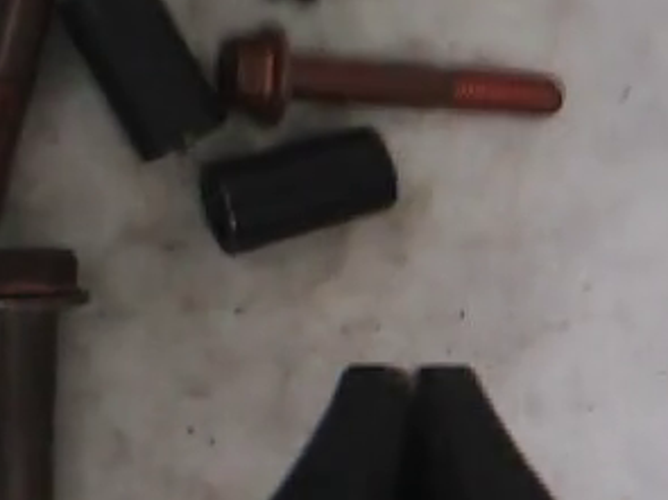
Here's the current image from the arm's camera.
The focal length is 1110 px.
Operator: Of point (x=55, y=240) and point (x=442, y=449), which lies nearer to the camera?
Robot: Point (x=442, y=449)
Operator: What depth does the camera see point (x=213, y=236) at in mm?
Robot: About 212 mm
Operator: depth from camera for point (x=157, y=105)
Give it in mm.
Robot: About 197 mm
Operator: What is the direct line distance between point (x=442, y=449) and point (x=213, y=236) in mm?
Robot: About 121 mm
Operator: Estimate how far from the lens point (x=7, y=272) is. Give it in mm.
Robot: About 188 mm
